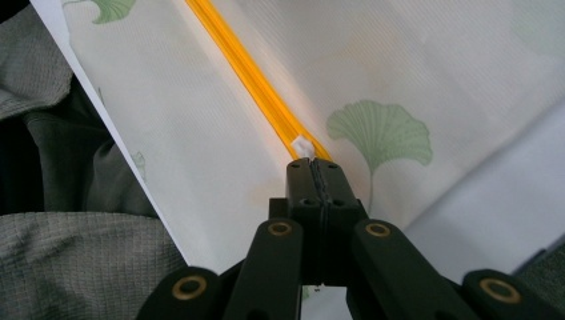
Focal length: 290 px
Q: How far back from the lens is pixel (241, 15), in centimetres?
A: Roughly 17.8 centimetres.
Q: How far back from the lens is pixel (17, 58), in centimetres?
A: Roughly 40.6 centimetres.
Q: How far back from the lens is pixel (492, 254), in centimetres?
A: Roughly 12.7 centimetres.
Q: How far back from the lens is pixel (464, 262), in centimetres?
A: Roughly 12.9 centimetres.
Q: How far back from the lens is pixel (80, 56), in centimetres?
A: Roughly 19.5 centimetres.
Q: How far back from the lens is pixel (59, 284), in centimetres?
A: Roughly 29.0 centimetres.
